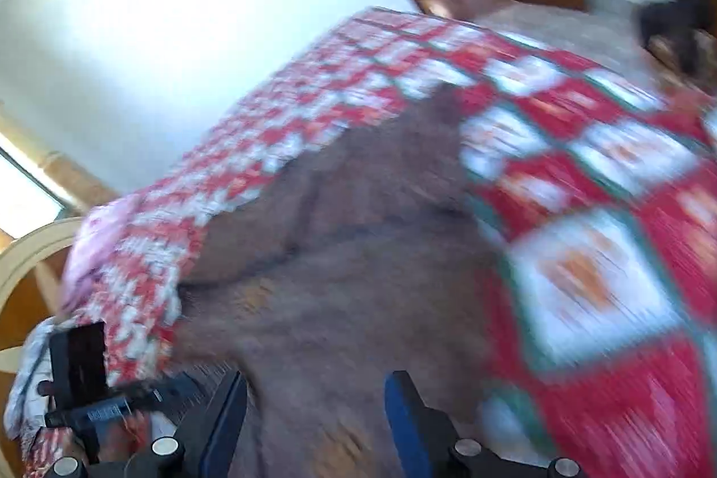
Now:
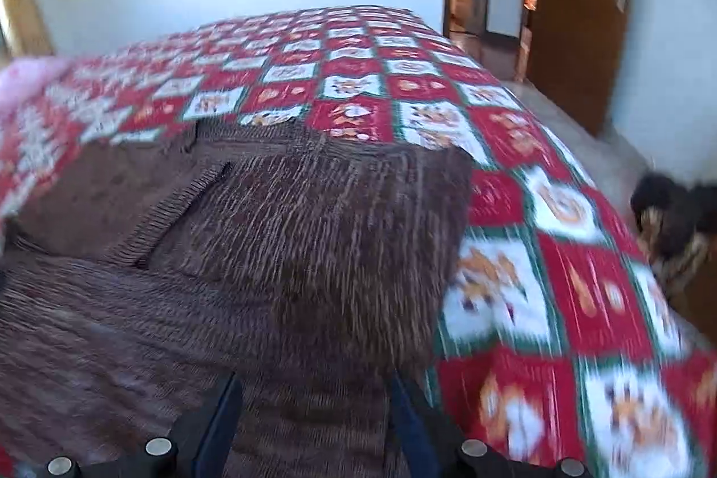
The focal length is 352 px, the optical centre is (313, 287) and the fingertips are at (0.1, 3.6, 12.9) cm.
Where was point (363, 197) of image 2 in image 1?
[406, 142]
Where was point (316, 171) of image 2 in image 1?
[375, 147]
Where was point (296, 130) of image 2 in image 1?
[348, 133]
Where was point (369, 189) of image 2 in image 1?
[407, 136]
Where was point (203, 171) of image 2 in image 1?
[305, 187]
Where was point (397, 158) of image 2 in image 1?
[412, 111]
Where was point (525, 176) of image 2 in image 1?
[492, 72]
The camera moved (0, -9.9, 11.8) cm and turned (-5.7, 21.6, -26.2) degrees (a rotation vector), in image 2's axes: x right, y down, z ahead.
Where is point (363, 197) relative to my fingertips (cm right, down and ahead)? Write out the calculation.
Match in image 1: (406, 142)
Lens distortion: too large to triangulate
Estimated depth ≈ 24.3 cm
Right of the camera ≈ 3.5 cm
Down from the camera ≈ -6.4 cm
From the fingertips = (right, down, depth) − fingertips = (3.5, -6.4, 24.3) − (0.1, 3.6, 12.9) = (3.4, -10.0, 11.4) cm
Would closing now pinch that exact spot? no
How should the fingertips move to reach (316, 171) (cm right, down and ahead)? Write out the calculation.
Match in image 1: (375, 147)
Lens distortion: too large to triangulate
Estimated depth ≈ 27.2 cm
Right of the camera ≈ 0.2 cm
Down from the camera ≈ -9.3 cm
From the fingertips = (right, down, depth) − fingertips = (0.2, -9.3, 27.2) − (0.1, 3.6, 12.9) = (0.1, -12.9, 14.3) cm
Would closing now pinch that exact spot? no
